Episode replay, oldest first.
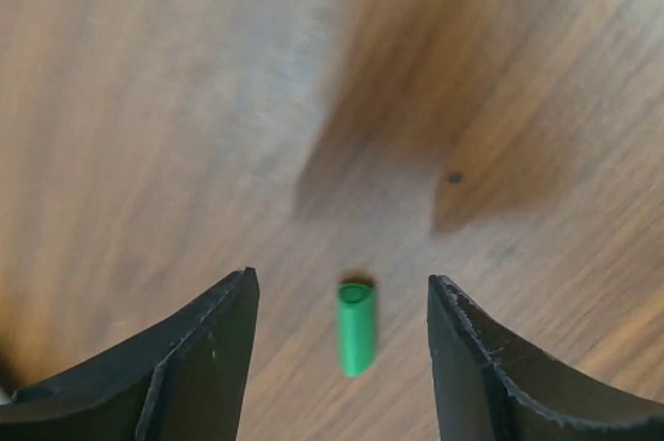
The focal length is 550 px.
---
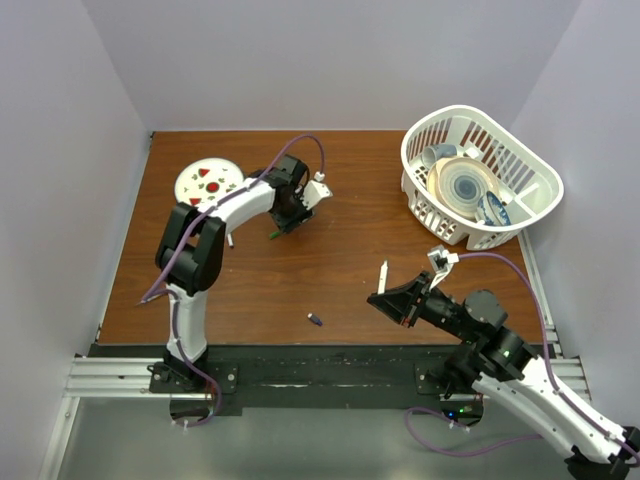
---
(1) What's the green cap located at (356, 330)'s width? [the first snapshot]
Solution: 1.2 cm
